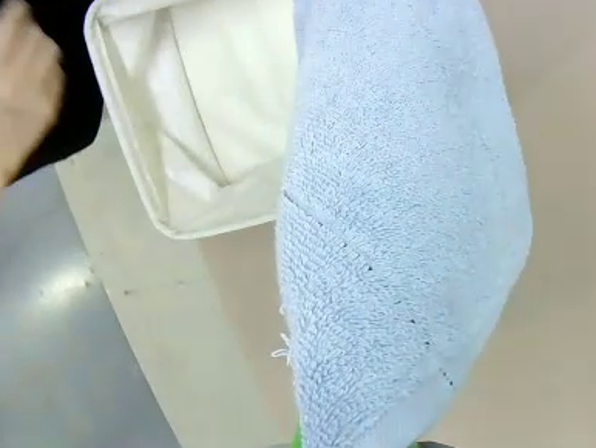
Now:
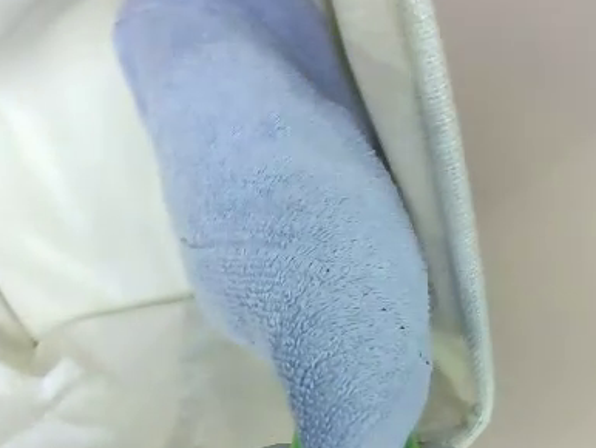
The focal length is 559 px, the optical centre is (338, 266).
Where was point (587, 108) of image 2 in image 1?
[578, 30]
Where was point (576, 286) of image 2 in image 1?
[592, 157]
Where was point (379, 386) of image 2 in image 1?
moved
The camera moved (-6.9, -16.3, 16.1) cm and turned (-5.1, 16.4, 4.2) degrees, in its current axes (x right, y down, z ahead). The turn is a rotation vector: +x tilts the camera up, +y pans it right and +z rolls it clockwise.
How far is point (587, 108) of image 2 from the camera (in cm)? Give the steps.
In image 1: (578, 30)
Lens distortion: too large to triangulate
Estimated depth ≈ 27.2 cm
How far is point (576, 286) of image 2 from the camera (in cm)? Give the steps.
In image 1: (592, 157)
Lens distortion: too large to triangulate
Estimated depth ≈ 32.8 cm
